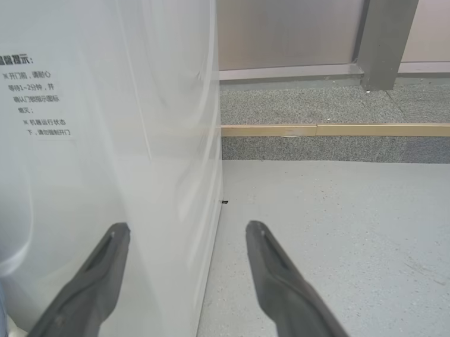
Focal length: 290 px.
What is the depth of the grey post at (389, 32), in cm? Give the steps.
Physical span ≈ 14.0 cm
Endpoints: (362, 27), (408, 36)
Span in the image = √((408 − 362)² + (36 − 27)²) = 47 px
Depth = focal length × physical span ÷ span in the image = 290 × 14.0 ÷ 47 = 86.4 cm
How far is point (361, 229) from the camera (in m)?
0.66
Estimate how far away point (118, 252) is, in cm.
9.2
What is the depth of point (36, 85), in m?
0.16
